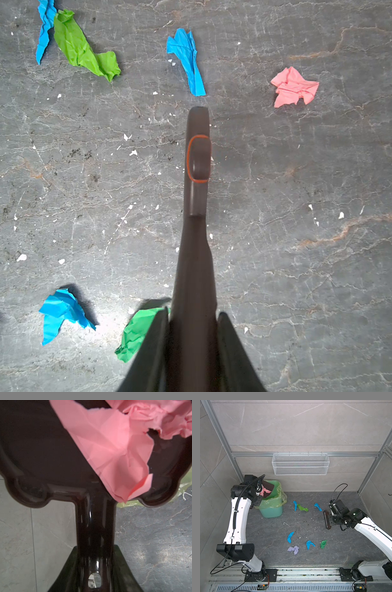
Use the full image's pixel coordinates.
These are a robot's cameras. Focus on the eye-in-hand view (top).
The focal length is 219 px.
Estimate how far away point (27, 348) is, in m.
0.283
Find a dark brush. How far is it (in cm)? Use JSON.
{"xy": [195, 203], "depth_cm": 14.9}
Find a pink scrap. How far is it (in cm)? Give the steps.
Pixel: (293, 87)
Endpoints: (276, 88), (319, 82)
Size in pixels = √((319 − 276)² + (88 − 82)²) = 43 px
Physical size ≈ 6.6 cm
Distance = focal length × physical size / size in pixels = 219 × 6.6 / 43 = 33.6 cm
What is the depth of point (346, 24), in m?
0.353
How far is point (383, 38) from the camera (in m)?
0.354
